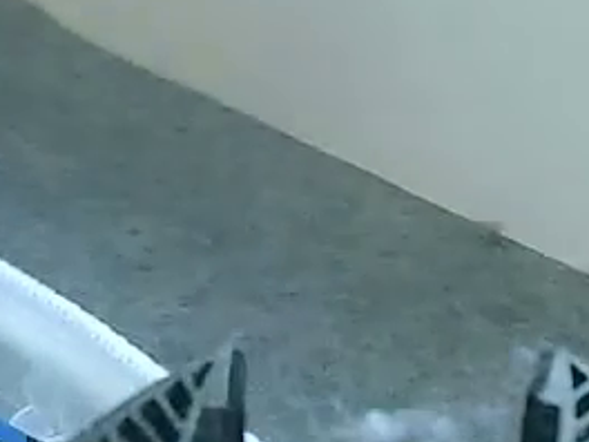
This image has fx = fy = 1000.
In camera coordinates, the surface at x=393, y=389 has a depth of 413 millimeters.
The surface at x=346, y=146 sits 569 millimeters from the camera.
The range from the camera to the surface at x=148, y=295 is 448 millimeters.
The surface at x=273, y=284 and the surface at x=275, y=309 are 17 millimeters apart.
